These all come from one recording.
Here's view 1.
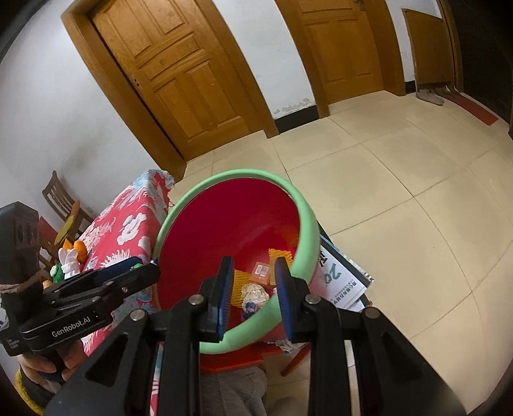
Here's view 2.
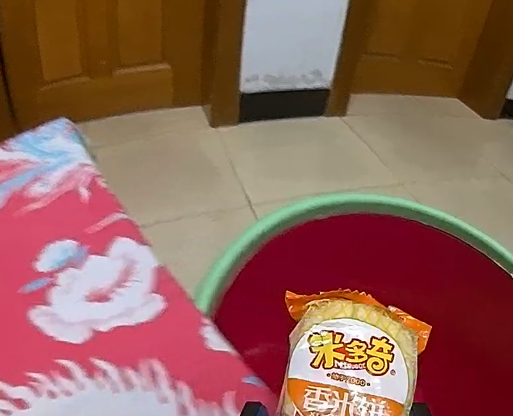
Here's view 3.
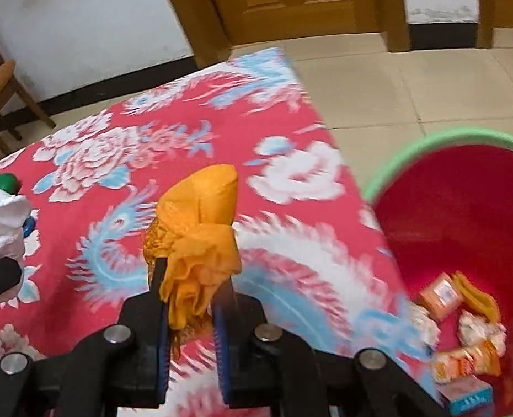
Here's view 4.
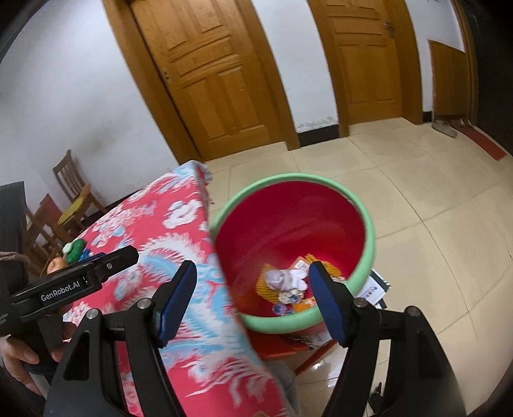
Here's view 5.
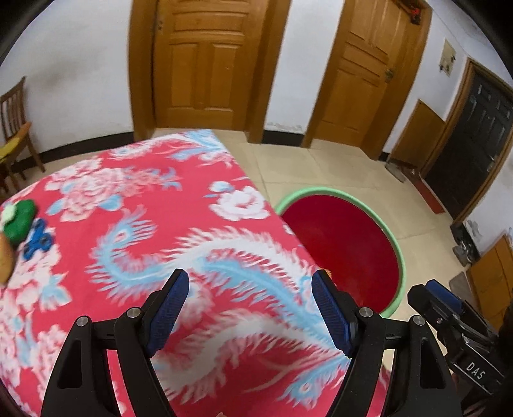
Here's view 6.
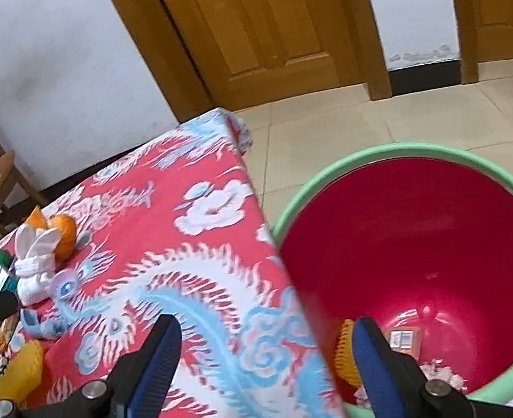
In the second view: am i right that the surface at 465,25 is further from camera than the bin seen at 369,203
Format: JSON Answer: {"answer": true}
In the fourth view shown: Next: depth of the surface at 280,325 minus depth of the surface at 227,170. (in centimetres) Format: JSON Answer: {"answer_cm": -139.8}
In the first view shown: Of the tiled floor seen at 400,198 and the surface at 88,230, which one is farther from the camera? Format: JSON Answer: {"answer": "tiled floor seen at 400,198"}
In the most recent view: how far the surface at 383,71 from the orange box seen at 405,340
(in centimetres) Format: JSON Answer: {"answer_cm": 127.0}
